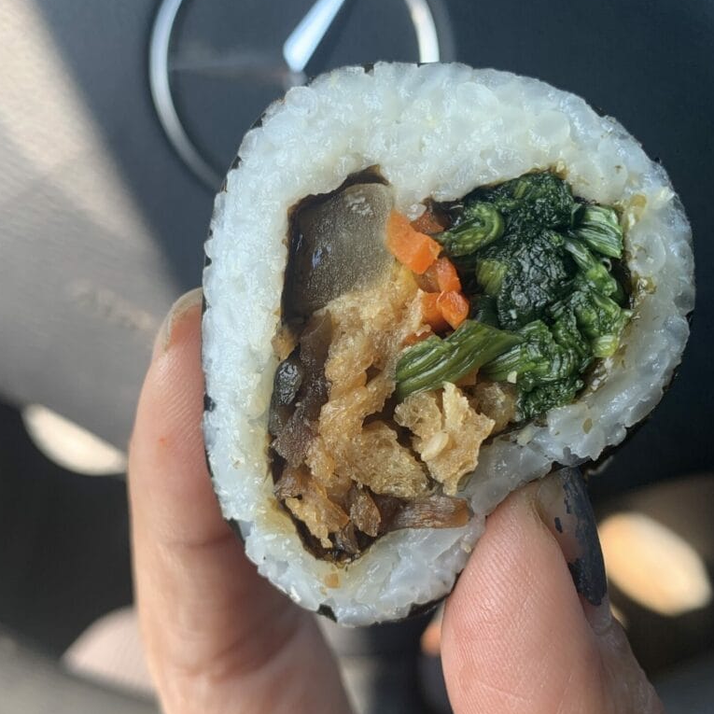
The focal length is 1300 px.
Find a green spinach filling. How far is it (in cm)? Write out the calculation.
Position in the image: (527, 294)
Edge pixels: (491, 378), (569, 189)
Size in the image = sqrt((569 - 491)^2 + (378 - 189)^2) = 204 px
Real size: about 1.9 cm
Depth = focal length * real size / size in the image = 1300 * 1.9 / 204 = 12.1 cm
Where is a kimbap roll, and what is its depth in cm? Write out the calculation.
Position in the image: (425, 319)
Edge pixels: (268, 575), (566, 93)
Size in the image = sqrt((566 - 268)^2 + (575 - 93)^2) = 567 px
Real size: about 5.2 cm
Depth = focal length * real size / size in the image = 1300 * 5.2 / 567 = 11.9 cm
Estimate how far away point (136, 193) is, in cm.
16.3
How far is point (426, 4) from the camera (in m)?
0.160
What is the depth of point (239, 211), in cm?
12.2
